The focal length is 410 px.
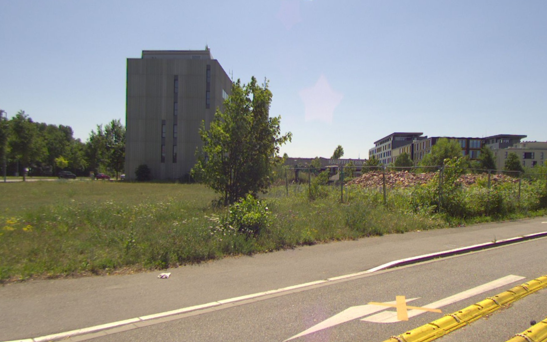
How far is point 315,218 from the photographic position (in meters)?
11.6

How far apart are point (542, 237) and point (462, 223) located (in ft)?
8.09

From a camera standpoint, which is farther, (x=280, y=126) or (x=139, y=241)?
(x=280, y=126)

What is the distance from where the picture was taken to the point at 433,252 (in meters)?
8.41

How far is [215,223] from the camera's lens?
346 inches

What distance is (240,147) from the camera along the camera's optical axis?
658 inches

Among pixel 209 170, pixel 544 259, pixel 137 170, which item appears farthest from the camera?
pixel 137 170

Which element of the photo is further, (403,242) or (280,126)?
(280,126)

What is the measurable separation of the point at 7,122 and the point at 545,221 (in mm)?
60579

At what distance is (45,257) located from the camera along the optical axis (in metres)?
6.63

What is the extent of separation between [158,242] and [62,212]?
3821 millimetres

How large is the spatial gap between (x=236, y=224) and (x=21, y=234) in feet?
14.8

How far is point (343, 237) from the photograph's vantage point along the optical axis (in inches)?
395

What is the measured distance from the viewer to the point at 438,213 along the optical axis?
13.4 metres

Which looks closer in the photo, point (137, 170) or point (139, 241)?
point (139, 241)

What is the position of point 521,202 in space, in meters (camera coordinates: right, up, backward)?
(11.26, -1.39, -18.32)

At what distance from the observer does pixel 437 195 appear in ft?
47.2

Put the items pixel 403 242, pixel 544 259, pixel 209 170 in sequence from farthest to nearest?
pixel 209 170 > pixel 403 242 > pixel 544 259

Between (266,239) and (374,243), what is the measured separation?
2665 millimetres

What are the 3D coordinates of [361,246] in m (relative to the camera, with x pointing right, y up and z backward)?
(1.95, -1.61, -9.08)

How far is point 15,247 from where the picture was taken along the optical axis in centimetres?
705

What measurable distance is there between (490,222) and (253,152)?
9.84 metres

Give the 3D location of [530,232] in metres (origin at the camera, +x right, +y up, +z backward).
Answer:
(7.66, -1.76, -12.00)
